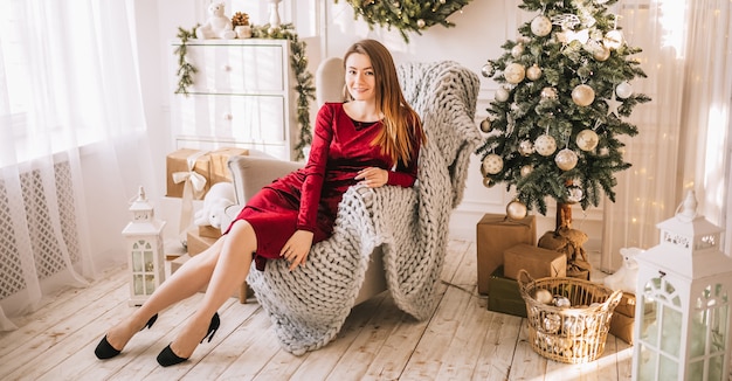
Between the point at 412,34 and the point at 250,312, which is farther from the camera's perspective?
the point at 412,34

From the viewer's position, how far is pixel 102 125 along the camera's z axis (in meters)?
3.70

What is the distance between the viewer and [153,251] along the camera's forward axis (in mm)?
3119

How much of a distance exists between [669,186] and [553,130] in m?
0.80

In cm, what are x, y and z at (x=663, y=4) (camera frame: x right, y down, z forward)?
(131, -82, 332)

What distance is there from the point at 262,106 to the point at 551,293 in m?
1.78

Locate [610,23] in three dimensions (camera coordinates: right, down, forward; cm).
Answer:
(99, -67, 303)

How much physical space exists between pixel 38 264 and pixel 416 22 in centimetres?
213

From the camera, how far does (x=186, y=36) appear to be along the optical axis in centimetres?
384

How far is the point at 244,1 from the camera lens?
4277 mm

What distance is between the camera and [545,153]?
9.76 ft

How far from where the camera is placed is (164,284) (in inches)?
109

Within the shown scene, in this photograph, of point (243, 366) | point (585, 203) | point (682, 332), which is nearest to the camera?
point (682, 332)

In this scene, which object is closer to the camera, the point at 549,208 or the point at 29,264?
the point at 29,264

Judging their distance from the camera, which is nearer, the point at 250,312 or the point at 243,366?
the point at 243,366

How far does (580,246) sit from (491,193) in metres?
0.90

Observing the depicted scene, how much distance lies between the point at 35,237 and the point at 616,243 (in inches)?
105

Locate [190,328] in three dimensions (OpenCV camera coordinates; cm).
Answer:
(-62, 49, 266)

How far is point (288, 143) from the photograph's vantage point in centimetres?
383

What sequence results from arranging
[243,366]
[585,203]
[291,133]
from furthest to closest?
[291,133] → [585,203] → [243,366]

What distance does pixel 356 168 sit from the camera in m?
2.88

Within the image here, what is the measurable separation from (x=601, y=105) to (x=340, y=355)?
56.5 inches

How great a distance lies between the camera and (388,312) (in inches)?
124
